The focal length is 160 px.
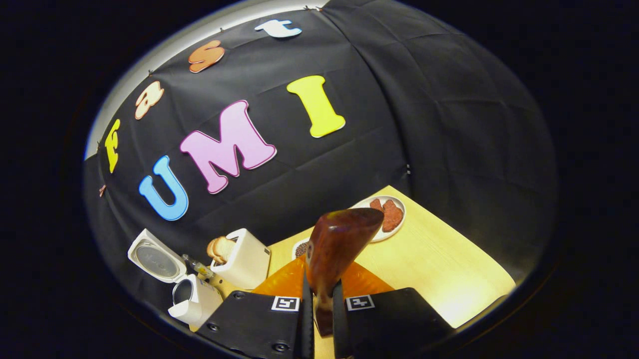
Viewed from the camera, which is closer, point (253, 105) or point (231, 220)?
point (253, 105)

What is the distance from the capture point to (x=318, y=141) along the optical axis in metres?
0.66

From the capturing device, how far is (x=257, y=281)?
39.0 centimetres

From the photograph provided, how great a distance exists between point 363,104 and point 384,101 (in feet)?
0.48

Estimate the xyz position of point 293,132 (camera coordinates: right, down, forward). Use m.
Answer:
(-0.112, -0.235, 0.618)

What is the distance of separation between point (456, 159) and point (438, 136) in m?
0.14

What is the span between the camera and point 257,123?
1.852 ft

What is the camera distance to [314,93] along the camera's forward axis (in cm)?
59.1

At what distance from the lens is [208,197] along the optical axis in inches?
22.85

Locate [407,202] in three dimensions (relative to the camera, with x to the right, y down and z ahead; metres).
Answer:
(0.294, 0.072, 0.483)

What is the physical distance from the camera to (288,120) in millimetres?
598

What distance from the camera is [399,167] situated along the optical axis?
2.719ft

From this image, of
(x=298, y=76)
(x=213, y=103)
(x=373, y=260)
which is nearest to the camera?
(x=373, y=260)

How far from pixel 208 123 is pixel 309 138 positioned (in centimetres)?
44.5

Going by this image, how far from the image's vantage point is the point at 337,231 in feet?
0.21

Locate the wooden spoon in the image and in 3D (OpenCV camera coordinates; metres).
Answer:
(335, 249), at (0.007, 0.034, 0.067)

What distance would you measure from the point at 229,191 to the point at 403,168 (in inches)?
35.70

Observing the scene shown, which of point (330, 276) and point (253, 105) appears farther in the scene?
point (253, 105)
